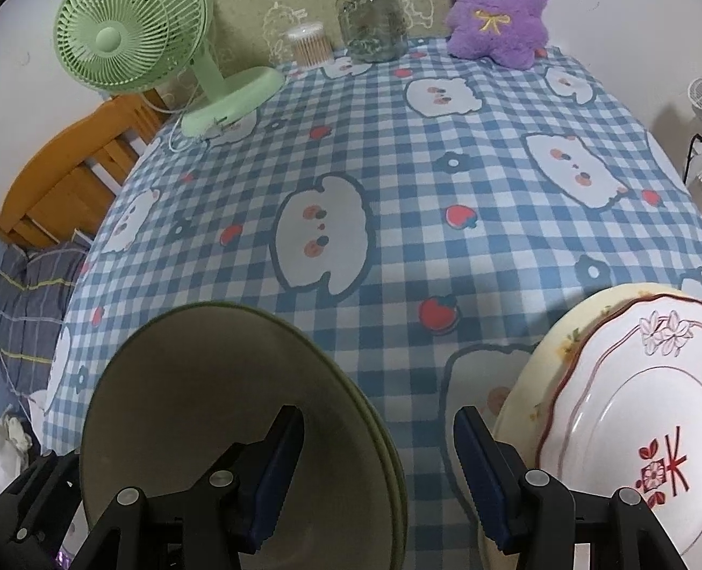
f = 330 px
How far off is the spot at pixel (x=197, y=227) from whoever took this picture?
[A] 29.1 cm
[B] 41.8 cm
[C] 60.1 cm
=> A
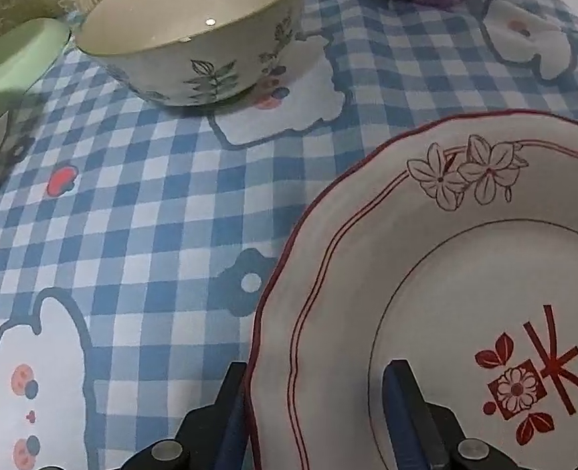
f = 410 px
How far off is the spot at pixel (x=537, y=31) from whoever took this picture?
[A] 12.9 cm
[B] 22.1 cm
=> B
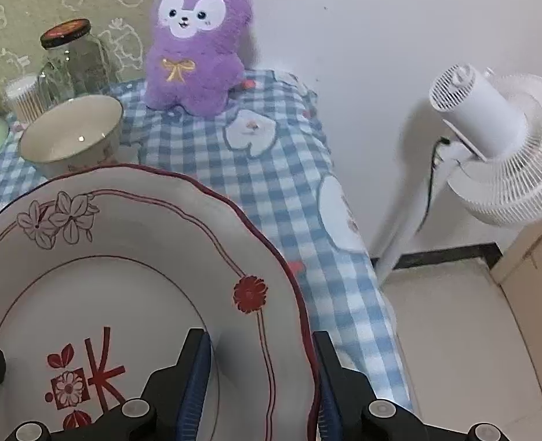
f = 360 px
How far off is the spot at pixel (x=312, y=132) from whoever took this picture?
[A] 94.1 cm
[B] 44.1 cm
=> B
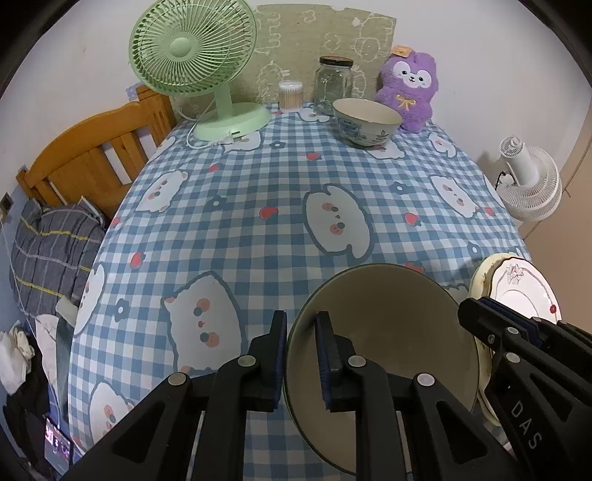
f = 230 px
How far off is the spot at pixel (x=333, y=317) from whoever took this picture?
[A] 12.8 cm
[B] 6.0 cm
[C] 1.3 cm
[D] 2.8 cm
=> A
